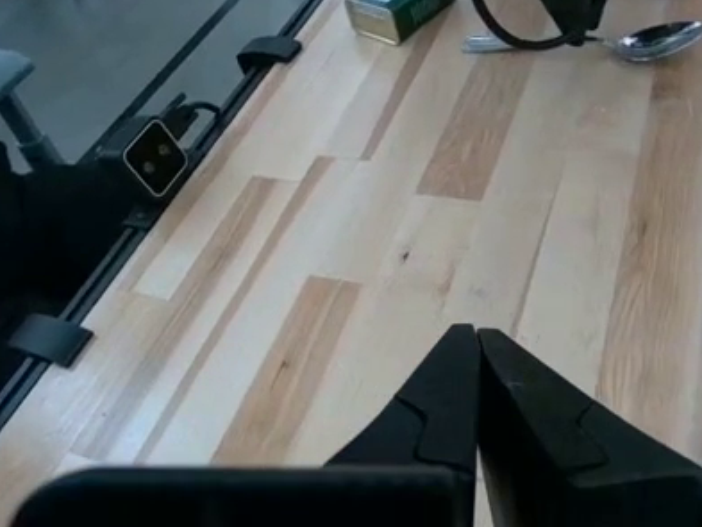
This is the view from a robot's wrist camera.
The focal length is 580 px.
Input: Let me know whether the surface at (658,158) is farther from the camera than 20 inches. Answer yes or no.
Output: no
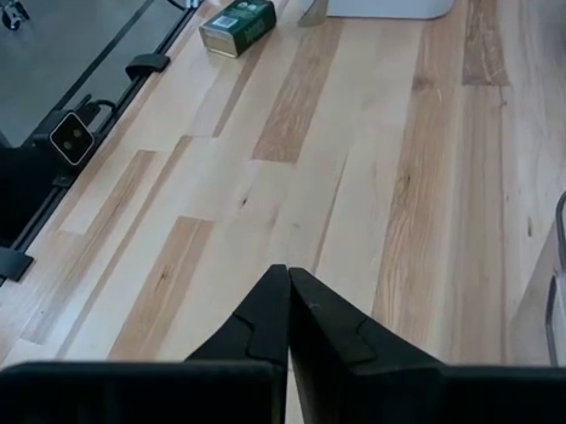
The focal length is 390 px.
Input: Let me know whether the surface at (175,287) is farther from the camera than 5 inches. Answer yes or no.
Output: yes
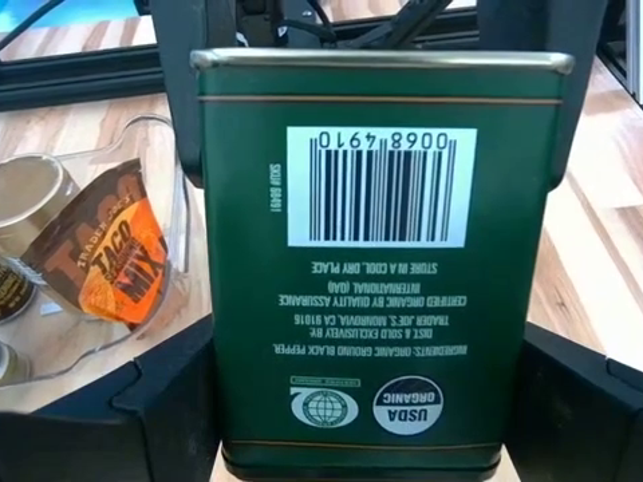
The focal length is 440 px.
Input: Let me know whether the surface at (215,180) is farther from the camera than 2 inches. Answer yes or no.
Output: yes
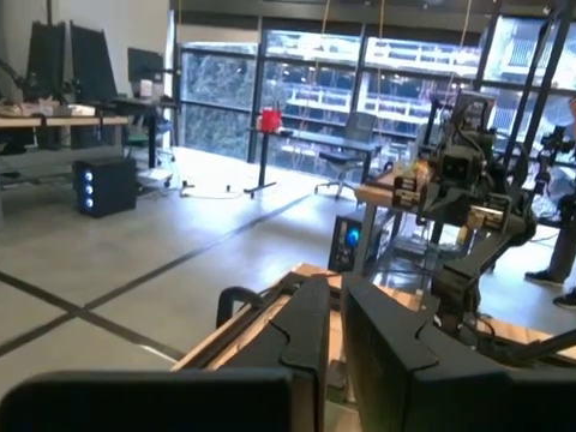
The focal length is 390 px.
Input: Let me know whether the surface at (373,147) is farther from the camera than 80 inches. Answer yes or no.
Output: yes
